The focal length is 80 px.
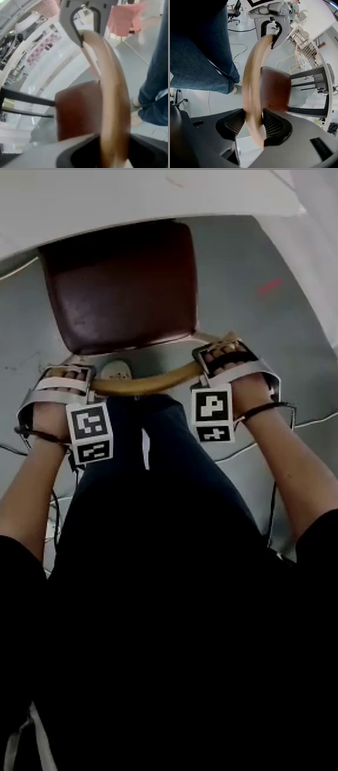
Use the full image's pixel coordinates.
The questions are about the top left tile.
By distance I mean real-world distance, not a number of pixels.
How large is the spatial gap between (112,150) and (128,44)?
1371 mm

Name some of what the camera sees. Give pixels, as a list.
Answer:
- rail (113, 118)

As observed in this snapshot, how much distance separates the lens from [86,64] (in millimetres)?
1373

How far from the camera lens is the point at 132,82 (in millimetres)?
747

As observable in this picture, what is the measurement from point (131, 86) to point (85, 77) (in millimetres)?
620

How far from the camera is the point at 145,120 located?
381 mm

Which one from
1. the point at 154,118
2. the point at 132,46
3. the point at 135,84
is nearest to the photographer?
the point at 154,118

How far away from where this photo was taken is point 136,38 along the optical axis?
3.292 feet

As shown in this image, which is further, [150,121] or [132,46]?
[132,46]

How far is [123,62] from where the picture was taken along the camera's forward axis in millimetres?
938

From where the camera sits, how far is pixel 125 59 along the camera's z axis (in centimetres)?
94.6

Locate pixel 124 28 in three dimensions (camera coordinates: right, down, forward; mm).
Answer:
(589, -988, 1029)

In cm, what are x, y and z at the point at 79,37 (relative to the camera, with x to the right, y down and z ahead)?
(-1.6, -10.4, 16.7)

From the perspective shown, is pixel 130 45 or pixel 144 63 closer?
pixel 144 63

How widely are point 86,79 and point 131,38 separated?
105.6 centimetres

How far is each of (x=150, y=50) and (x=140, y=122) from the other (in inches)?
40.50

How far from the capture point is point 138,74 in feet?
2.48

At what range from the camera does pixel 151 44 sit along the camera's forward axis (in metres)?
0.82
